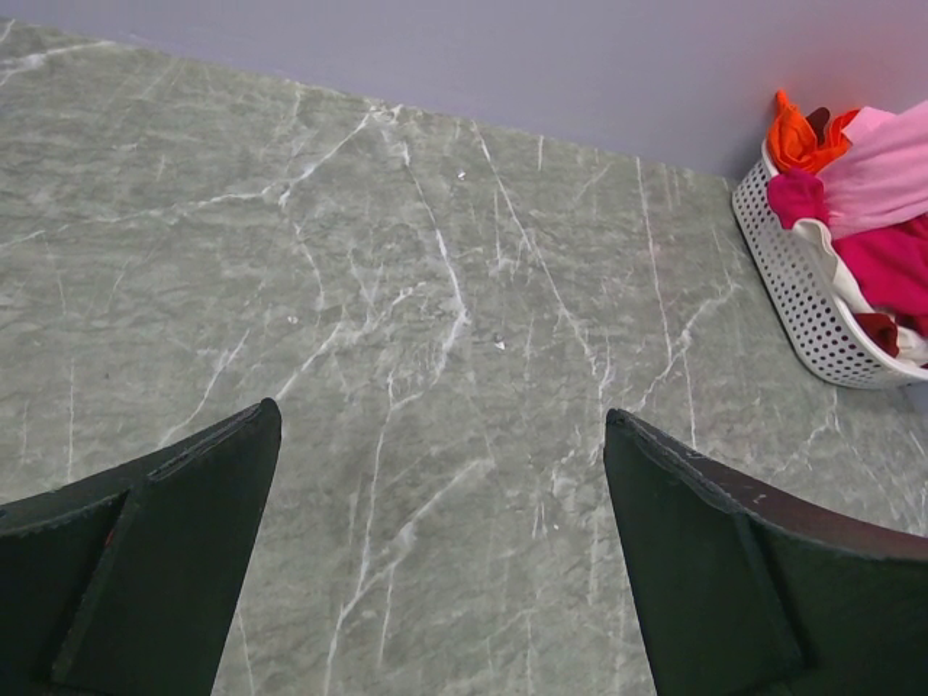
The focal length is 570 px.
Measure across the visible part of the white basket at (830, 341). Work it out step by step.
Actual span ≈ 30.2 cm
Opposite edges: (737, 190), (880, 387)
Span in pixels = √((880 − 737)² + (387 − 190)²) = 243 px
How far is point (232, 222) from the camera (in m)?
0.451
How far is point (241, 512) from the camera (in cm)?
12.5
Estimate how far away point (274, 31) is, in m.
0.514
